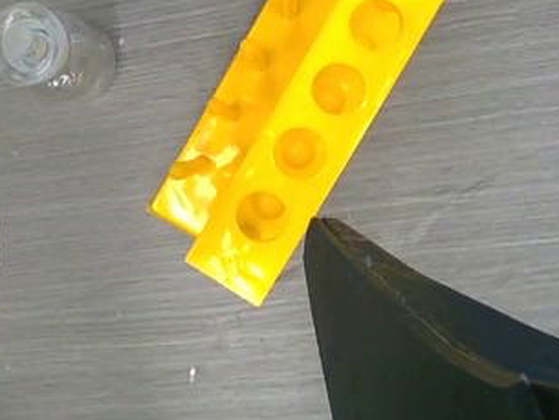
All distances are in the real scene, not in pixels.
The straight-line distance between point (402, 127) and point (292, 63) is 7.0 cm.
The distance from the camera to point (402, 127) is 40.1 cm.
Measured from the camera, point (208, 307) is 41.0 cm away.
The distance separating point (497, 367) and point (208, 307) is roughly 34.2 cm.
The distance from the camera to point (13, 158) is 40.5 cm.
